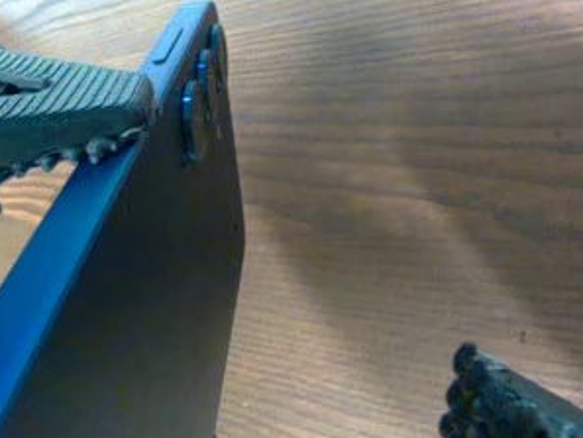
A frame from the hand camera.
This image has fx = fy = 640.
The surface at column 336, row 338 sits 0.277 meters from the camera.
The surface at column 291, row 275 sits 0.302 meters from the camera.
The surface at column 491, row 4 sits 0.307 meters from the camera.
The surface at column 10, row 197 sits 0.476 meters from the camera.
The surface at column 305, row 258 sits 0.302 meters from the camera.
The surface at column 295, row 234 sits 0.311 meters from the camera.
